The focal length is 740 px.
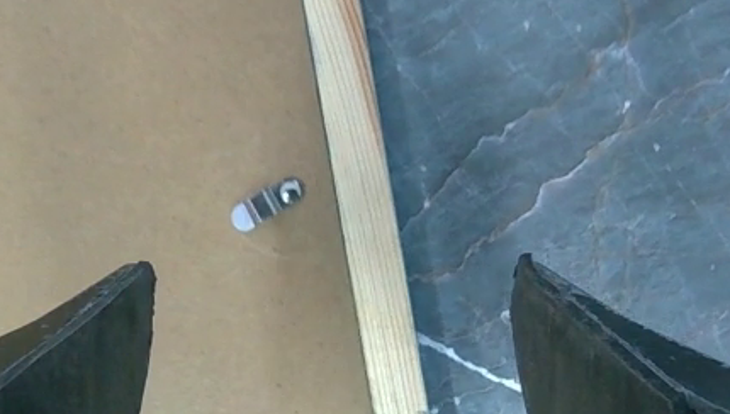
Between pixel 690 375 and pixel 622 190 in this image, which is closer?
pixel 690 375

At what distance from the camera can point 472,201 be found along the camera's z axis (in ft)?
0.70

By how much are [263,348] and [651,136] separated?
128 mm

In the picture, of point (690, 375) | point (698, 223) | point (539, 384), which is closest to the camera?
point (690, 375)

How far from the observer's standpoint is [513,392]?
0.701 ft

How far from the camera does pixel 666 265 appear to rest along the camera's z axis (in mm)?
212

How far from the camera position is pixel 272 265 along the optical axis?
218 mm

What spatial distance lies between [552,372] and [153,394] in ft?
0.46

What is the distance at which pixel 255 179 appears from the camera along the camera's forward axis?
0.716ft

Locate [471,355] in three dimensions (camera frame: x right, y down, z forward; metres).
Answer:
(0.031, 0.043, 0.214)

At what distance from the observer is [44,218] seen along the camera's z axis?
8.70 inches

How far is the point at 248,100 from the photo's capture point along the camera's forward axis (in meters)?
0.22

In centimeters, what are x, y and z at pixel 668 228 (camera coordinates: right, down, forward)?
(8.6, 0.6, 21.2)

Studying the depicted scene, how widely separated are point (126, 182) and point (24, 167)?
0.108ft

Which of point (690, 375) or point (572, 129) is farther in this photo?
point (572, 129)

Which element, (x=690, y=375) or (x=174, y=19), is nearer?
(x=690, y=375)

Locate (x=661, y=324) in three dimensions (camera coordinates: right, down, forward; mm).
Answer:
(84, 33, 211)

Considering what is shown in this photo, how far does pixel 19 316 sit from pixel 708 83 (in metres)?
0.21

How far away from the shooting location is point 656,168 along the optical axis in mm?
212

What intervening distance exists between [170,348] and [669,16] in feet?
0.58

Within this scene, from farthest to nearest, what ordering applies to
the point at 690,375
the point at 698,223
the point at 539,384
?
1. the point at 698,223
2. the point at 539,384
3. the point at 690,375

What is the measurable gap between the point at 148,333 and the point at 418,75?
113mm

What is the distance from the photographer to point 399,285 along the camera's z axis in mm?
211
